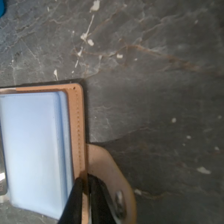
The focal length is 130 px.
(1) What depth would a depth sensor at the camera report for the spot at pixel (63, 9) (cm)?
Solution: About 8.1 cm.
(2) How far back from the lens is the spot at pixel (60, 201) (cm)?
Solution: It's roughly 9.0 cm from the lens.
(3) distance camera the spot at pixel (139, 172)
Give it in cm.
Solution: Around 8.9 cm.
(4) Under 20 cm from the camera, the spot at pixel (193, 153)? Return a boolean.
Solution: True
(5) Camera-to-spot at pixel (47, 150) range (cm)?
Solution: I'd say 8.5 cm.
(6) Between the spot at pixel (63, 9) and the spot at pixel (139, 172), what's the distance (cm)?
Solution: About 11.5 cm, straight-line.
